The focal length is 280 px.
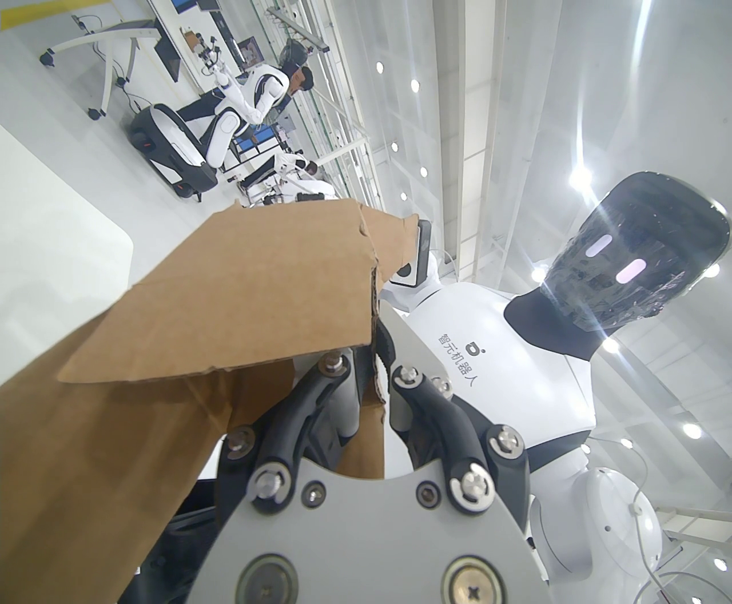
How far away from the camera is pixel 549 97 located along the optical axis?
3636 millimetres

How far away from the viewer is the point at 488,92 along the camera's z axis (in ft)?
14.079

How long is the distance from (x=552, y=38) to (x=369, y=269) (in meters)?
5.022

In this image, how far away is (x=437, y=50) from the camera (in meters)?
4.379

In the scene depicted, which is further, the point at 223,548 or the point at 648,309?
the point at 648,309

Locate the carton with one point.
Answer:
[229, 297]

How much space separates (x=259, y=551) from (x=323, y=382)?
1.73 inches

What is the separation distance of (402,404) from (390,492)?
0.030 m

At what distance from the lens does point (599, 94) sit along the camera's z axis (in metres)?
3.090

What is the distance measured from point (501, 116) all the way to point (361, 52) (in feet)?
10.603

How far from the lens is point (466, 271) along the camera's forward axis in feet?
22.959

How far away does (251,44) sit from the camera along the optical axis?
478.7cm

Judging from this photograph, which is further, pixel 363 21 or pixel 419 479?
pixel 363 21

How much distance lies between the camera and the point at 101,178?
1.554 m

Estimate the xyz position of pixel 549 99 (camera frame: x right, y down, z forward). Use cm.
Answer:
(248.3, -286.2, 363.7)

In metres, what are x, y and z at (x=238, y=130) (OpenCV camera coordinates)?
(-1.170, -1.481, 2.288)

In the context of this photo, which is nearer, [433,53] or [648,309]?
[648,309]

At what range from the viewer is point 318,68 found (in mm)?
5693
